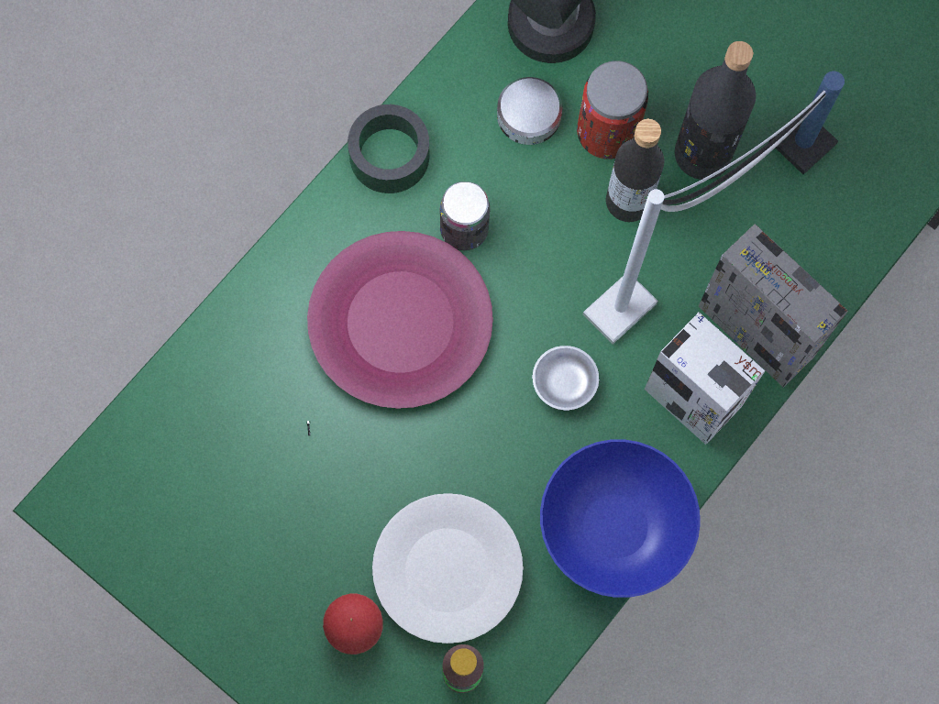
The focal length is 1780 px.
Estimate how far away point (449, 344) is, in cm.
225.7
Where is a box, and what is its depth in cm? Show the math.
Location: (770, 305)
Opposite edges: (721, 259), (817, 351)
Size in the image = √((817 - 721)² + (351 - 259)²) = 133 px
Actual size ≈ 15.8 cm
Distance = focal length · actual size / size in the image = 1780 · 15.8 / 133 = 211.5 cm
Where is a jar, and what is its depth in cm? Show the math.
Location: (611, 108)
Opposite edges: (582, 103), (643, 116)
Size in the image = √((643 - 582)² + (116 - 103)²) = 62 px
Actual size ≈ 7.8 cm
Distance = focal length · actual size / size in the image = 1780 · 7.8 / 62 = 223.9 cm
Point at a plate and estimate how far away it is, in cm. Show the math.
Location: (400, 319)
Opposite edges: (307, 319), (491, 319)
Size in the image = 491 - 307 = 184 px
Actual size ≈ 23.4 cm
Distance = focal length · actual size / size in the image = 1780 · 23.4 / 184 = 226.4 cm
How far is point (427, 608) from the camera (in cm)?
216.5
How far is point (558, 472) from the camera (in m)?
2.160
